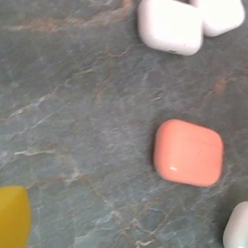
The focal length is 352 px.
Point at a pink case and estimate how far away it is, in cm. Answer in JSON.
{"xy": [188, 153], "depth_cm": 25.6}
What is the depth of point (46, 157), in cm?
21.6
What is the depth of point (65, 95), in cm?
23.3
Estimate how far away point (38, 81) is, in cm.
22.5
